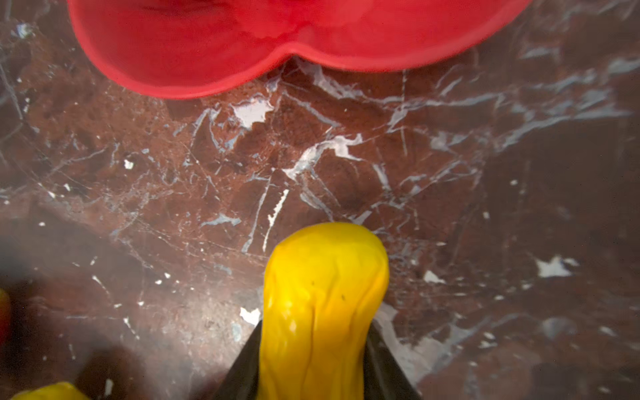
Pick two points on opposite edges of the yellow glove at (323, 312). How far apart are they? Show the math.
Real size ≈ 3.7 cm
Edge pixels: (264, 309), (373, 316)
Size in pixels = sqrt((373 - 264)^2 + (316 - 309)^2) = 109 px
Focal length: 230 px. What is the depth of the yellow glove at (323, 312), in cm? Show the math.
Depth = focal length * real size / size in pixels = 230 * 3.7 / 109 = 7.8 cm
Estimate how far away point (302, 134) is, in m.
0.119
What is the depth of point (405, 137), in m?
0.111
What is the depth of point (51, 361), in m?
0.127
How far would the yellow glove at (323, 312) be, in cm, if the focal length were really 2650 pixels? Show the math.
Depth = focal length * real size / size in pixels = 2650 * 3.7 / 109 = 90.0 cm
